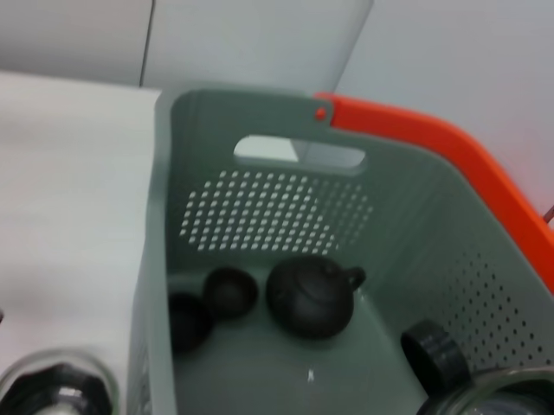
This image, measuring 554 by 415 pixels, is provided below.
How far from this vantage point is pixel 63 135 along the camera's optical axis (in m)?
0.565

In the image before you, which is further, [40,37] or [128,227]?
[40,37]

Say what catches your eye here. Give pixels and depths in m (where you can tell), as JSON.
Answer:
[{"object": "black teapot", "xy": [312, 295], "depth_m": 0.444}, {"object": "black ring", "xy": [434, 354]}]

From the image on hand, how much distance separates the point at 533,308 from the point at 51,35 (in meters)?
0.562

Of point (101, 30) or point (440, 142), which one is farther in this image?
point (101, 30)

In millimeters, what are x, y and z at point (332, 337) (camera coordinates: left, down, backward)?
(-46, 115, -477)

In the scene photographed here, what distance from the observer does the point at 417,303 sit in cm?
46.5

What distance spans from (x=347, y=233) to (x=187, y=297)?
16.0 centimetres

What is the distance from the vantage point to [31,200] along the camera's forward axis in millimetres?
488

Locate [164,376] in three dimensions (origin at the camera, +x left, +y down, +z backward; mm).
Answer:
(53, 75, -238)

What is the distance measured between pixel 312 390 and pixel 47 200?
0.297 metres

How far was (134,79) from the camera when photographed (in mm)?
667

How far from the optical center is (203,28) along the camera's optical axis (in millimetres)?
631

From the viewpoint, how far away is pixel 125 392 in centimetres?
38.5

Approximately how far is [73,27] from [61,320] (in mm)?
353

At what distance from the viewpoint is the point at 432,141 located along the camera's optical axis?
0.433m

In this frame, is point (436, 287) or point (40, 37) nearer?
point (436, 287)

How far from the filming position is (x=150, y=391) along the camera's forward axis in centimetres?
23.5
